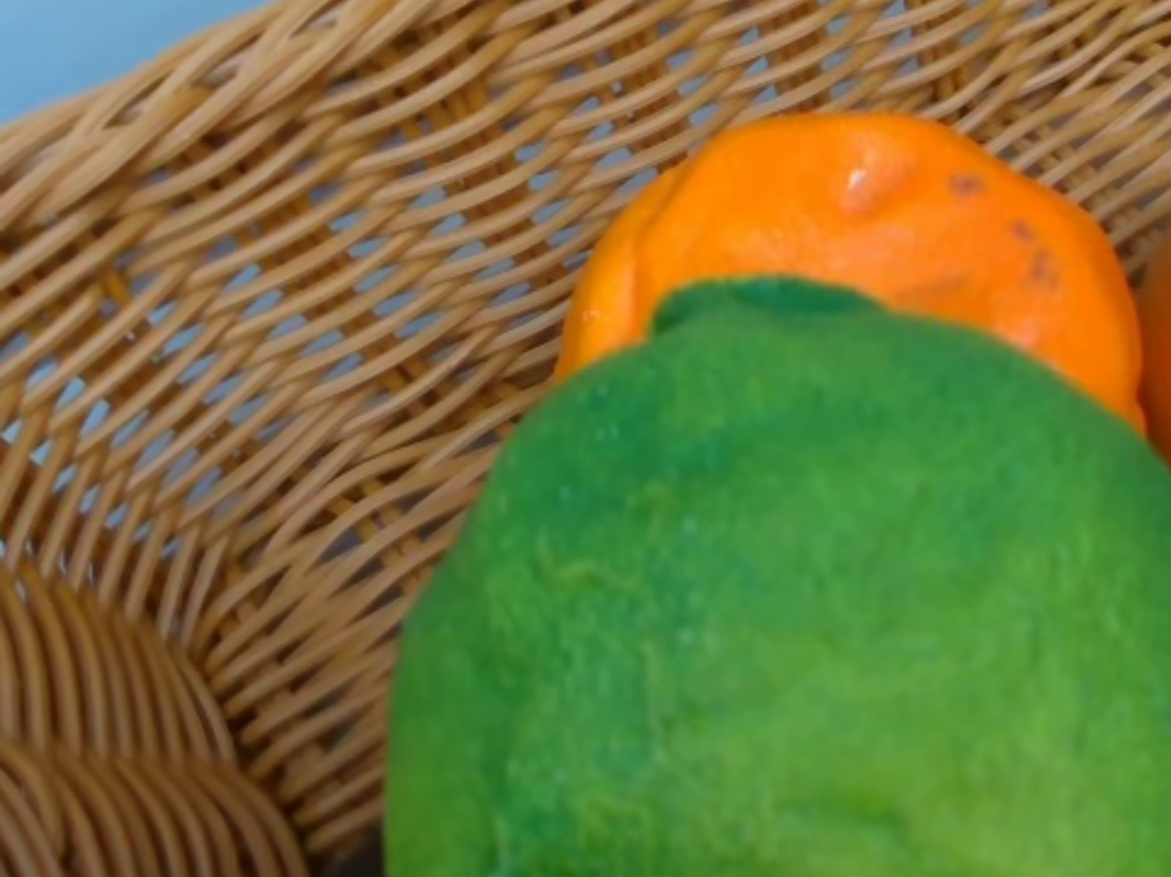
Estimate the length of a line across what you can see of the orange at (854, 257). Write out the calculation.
Real size: about 6.7 cm
Edge pixels: (607, 234), (1125, 283)
Apparent size = sqrt((1125 - 607)^2 + (283 - 234)^2) = 520 px
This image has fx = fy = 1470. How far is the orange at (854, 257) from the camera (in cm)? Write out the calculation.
Depth = focal length * real size / apparent size = 1470 * 6.7 / 520 = 18.9 cm
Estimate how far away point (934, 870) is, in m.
0.08
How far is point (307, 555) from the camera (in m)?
0.21
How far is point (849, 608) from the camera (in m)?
0.08
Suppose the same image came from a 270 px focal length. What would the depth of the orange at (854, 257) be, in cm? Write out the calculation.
Depth = focal length * real size / apparent size = 270 * 6.7 / 520 = 3.5 cm
